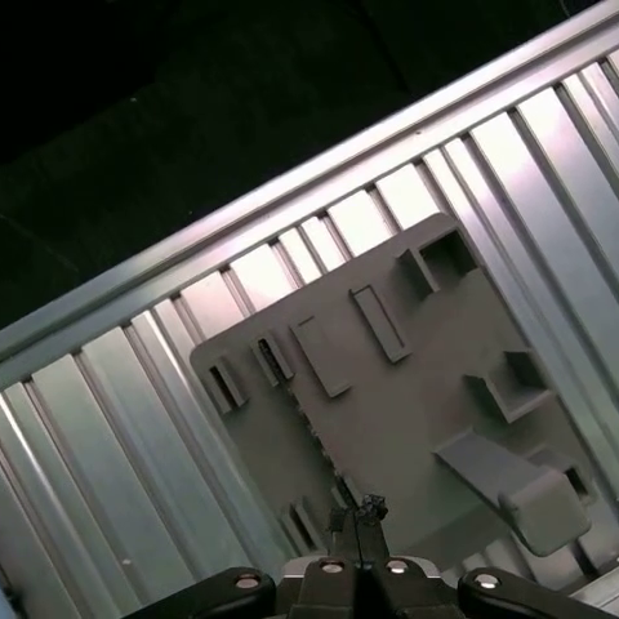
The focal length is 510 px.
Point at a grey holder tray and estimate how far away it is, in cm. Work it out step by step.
Location: (391, 381)
Edges: (317, 279), (467, 549)
Size in the image = √((467 - 317)² + (549 - 279)²) = 309 px
True size ≈ 21.3 cm
Distance = focal length · true size / size in the image = 510 · 21.3 / 309 = 35.2 cm
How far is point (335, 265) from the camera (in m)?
0.364
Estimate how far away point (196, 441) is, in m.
0.355
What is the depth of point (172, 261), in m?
0.363
